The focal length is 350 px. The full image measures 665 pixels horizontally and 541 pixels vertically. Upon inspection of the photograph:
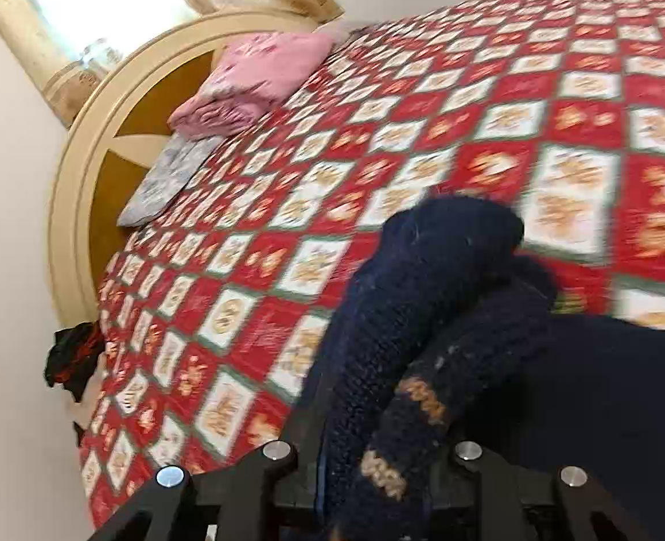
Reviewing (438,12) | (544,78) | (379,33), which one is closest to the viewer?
(544,78)

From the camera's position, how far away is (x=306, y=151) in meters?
0.644

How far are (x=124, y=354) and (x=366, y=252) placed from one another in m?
0.579

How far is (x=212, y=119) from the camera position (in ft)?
3.644

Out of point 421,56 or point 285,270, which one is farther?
point 421,56

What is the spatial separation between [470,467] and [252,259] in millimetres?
454

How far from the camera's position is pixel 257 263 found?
47.8 cm

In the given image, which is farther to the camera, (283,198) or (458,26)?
(458,26)

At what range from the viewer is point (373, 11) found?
65.04 inches

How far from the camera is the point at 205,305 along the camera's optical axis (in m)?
0.491

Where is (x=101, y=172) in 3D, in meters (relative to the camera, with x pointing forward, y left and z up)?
(1.093, 0.884, 0.381)

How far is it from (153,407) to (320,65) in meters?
1.241

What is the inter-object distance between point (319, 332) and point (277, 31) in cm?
167.7

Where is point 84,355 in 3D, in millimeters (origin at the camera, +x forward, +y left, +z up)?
(891, 796, -251)

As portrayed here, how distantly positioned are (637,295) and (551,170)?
15.8 centimetres

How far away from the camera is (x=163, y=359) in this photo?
19.23 inches

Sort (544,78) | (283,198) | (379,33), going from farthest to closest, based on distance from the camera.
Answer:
(379,33)
(283,198)
(544,78)

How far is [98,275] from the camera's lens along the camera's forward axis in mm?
1145

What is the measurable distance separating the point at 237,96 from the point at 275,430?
1.066 m

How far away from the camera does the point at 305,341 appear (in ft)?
1.099

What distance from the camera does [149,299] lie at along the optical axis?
659 mm

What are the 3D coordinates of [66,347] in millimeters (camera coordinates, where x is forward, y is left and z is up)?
(925, 915, -240)

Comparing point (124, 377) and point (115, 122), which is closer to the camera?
point (124, 377)
